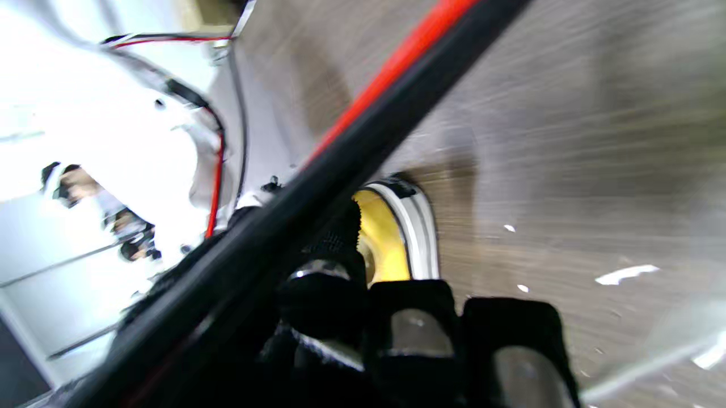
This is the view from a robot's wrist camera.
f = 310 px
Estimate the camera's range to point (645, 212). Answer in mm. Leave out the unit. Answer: 132
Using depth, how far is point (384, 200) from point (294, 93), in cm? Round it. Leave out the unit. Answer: 17
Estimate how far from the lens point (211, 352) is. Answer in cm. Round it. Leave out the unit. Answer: 8
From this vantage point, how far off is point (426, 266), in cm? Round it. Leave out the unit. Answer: 26
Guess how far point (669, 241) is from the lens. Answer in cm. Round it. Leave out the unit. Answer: 13
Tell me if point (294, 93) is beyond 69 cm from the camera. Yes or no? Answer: No.
